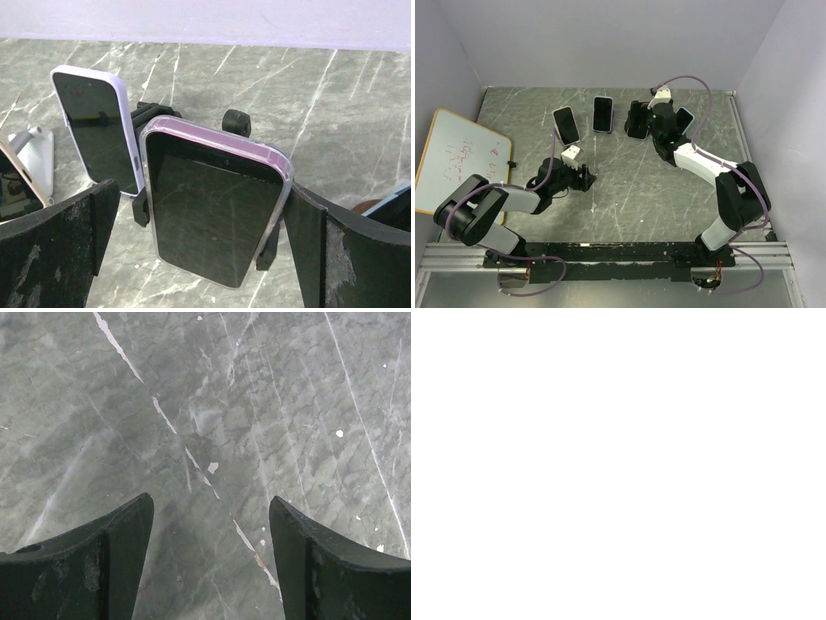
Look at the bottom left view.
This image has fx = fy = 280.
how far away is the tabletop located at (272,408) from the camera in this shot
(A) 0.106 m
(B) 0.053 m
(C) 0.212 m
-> (C) 0.212 m
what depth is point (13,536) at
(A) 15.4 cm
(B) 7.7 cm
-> (A) 15.4 cm
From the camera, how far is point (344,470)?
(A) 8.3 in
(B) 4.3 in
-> (A) 8.3 in
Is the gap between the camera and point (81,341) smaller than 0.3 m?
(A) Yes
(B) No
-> (A) Yes
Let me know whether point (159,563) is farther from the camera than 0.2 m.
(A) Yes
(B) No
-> (B) No
